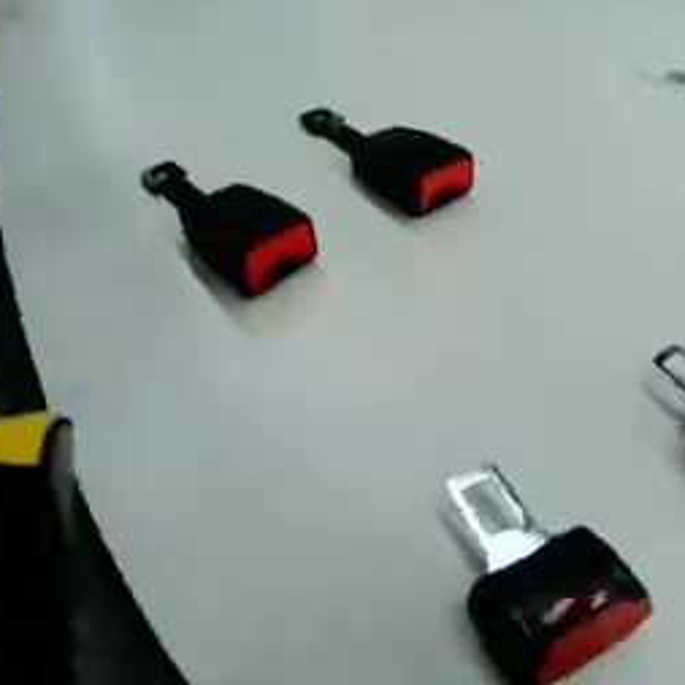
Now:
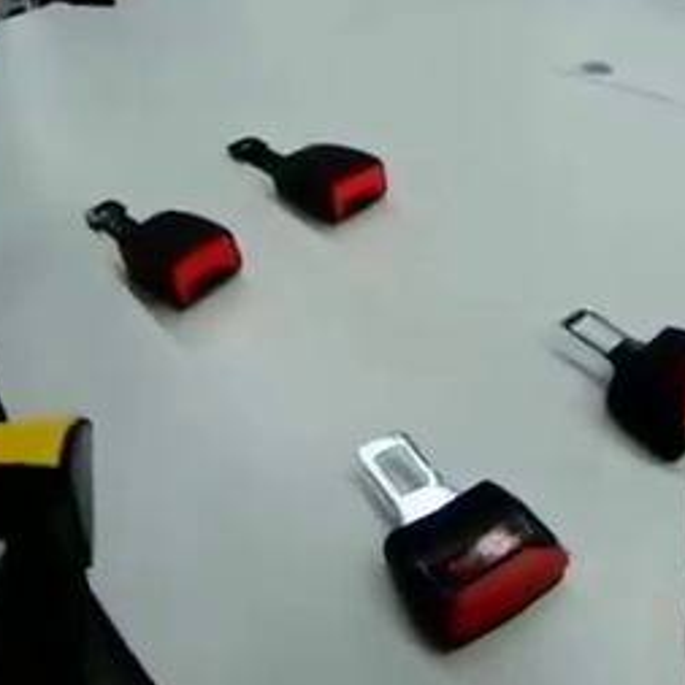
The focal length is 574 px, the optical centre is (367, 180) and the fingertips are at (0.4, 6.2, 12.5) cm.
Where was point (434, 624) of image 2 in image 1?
[515, 668]
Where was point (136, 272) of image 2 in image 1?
[200, 248]
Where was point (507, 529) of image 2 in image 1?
[601, 580]
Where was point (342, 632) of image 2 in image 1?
[421, 675]
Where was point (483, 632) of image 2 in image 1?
[562, 676]
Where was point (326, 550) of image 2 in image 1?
[406, 588]
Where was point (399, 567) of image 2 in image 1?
[484, 611]
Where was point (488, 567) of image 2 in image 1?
[579, 617]
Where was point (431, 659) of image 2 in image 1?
out of view
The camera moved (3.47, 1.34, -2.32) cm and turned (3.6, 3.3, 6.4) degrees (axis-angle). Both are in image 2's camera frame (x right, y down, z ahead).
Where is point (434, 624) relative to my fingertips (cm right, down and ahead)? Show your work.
Same point in image 1: (515, 668)
Lens distortion: too large to triangulate
Depth ≈ 14.0 cm
Right of the camera ≈ 2.1 cm
Down from the camera ≈ 14.0 cm
From the fingertips = (right, down, depth) − fingertips = (2.1, 14.0, 14.0) − (0.4, 6.2, 12.5) = (1.7, 7.8, 1.5) cm
If I closed now, would that point be between the fingertips? no
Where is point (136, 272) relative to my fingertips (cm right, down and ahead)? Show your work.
Same point in image 1: (200, 248)
Lens distortion: too large to triangulate
Depth ≈ 31.4 cm
Right of the camera ≈ -13.5 cm
Down from the camera ≈ 5.4 cm
From the fingertips = (right, down, depth) − fingertips = (-13.5, 5.4, 31.4) − (0.4, 6.2, 12.5) = (-13.9, -0.8, 18.9) cm
If I closed now, would that point be between the fingertips? no
